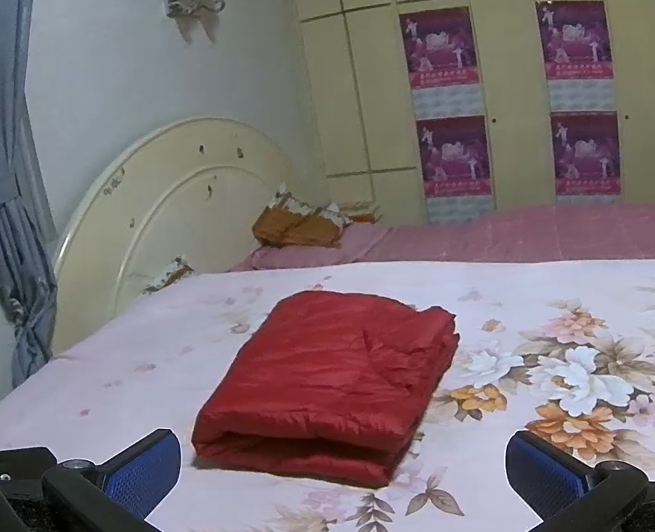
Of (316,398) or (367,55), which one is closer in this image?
(316,398)

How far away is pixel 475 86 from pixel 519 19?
45.2 cm

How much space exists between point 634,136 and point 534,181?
0.635 m

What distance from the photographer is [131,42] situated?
1.469m

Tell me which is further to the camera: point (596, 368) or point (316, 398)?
point (596, 368)

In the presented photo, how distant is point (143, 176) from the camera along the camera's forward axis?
1.458 metres

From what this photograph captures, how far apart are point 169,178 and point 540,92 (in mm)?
1901

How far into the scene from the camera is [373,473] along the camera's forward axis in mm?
398

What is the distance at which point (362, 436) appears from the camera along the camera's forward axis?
397mm

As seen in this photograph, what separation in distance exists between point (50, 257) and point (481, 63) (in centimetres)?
221.5

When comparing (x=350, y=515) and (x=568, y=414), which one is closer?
(x=350, y=515)

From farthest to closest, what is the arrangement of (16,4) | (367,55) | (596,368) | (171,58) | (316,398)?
1. (367,55)
2. (171,58)
3. (16,4)
4. (596,368)
5. (316,398)

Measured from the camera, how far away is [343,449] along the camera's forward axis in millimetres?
420

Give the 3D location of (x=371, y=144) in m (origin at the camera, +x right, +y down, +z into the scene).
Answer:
(0.239, -0.687, 2.730)

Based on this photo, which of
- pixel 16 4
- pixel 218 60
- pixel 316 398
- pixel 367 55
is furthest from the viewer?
pixel 367 55

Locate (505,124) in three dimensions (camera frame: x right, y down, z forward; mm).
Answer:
(932, -771, 2449)

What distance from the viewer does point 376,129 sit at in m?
2.692

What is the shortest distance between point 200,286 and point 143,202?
0.586 meters

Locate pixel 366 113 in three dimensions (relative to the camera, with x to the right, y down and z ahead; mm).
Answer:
(210, -857, 2677)

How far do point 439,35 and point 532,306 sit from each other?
2159 millimetres

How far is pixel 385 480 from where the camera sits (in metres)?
0.398

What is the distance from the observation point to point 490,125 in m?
2.483

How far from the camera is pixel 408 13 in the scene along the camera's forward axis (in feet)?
7.891
